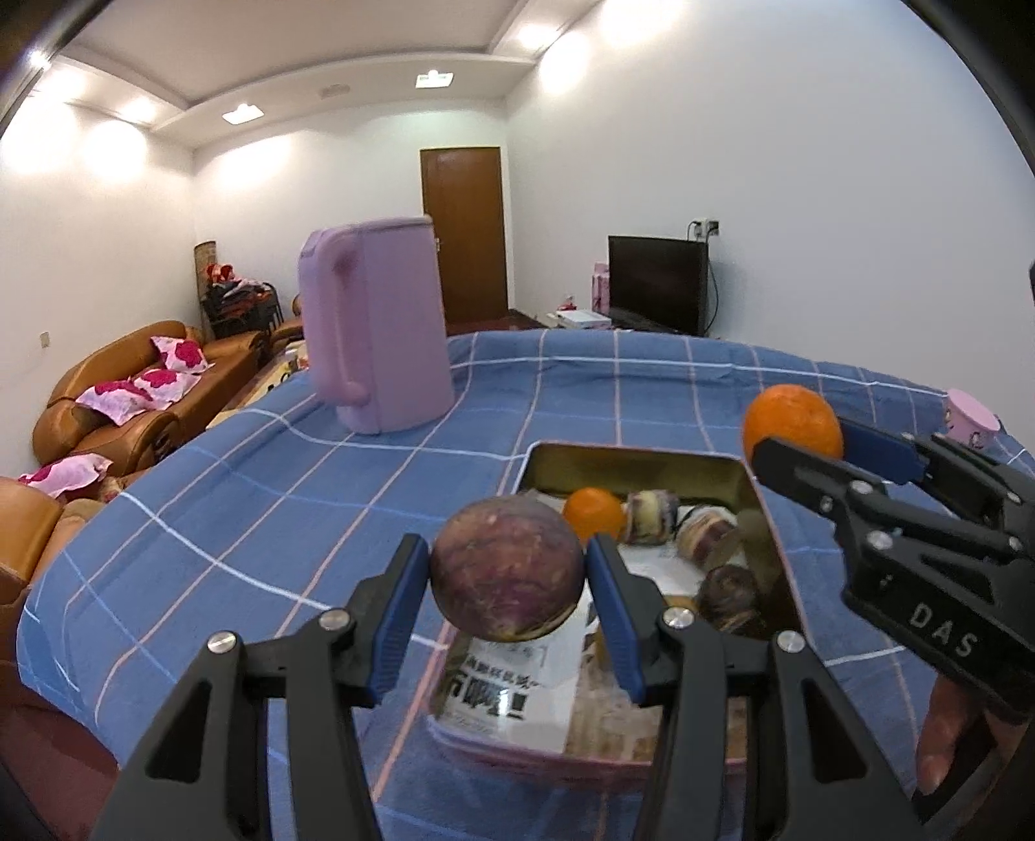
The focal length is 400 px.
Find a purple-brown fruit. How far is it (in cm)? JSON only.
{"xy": [508, 573], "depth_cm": 10.2}
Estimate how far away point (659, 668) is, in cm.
6.5
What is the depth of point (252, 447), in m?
0.336
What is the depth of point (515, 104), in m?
3.000
